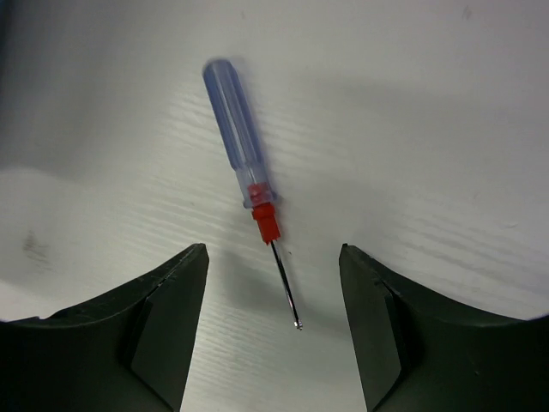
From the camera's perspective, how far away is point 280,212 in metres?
0.164

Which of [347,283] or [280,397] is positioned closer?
[347,283]

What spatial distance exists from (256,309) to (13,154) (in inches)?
6.40

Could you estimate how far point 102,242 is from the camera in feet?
0.594

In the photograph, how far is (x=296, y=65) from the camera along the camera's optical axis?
0.162 meters

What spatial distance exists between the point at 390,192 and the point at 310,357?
87mm

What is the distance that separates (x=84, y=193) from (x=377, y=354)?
166mm

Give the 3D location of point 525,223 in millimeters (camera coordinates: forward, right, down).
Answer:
(145, 111, 8)

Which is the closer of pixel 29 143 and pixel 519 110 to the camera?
pixel 519 110

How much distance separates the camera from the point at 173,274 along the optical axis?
105 millimetres

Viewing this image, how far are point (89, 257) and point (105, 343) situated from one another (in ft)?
0.451

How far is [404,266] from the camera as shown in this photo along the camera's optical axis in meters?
0.154

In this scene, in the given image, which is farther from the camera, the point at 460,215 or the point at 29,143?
the point at 29,143

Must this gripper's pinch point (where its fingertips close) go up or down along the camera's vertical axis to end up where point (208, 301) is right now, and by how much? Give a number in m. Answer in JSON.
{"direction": "down", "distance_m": 0.028}

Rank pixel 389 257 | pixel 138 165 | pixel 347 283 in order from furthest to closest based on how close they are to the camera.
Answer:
pixel 138 165 > pixel 389 257 > pixel 347 283

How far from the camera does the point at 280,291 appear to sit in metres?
0.165

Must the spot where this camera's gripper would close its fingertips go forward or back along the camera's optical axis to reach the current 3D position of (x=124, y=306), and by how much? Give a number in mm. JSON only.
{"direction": "back", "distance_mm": 71}

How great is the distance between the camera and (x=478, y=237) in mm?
149

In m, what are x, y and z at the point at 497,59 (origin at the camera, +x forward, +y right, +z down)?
(0.147, 0.099, -0.064)

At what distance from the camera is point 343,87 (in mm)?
158

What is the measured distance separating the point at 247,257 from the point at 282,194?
1.41 inches

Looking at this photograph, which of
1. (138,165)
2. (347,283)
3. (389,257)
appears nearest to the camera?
(347,283)

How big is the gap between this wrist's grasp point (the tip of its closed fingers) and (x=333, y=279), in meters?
0.034

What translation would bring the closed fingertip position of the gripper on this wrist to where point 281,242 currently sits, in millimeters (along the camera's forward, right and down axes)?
(15, 5, -3)

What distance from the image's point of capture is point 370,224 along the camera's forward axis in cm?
15.7

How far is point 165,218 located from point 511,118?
168mm

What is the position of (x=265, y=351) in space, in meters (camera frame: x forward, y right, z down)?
(0.166, -0.003, 0.072)
